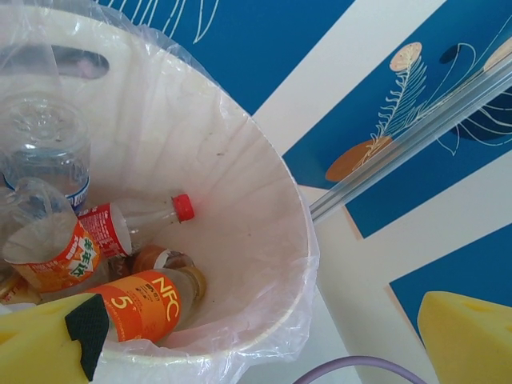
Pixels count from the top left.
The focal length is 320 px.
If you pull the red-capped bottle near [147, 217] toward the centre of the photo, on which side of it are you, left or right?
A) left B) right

B) right

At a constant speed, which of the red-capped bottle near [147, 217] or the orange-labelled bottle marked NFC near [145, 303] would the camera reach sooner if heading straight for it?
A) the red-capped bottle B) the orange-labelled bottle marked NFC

B) the orange-labelled bottle marked NFC

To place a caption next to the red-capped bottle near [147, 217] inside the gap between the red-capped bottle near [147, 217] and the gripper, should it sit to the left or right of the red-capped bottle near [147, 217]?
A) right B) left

A) right

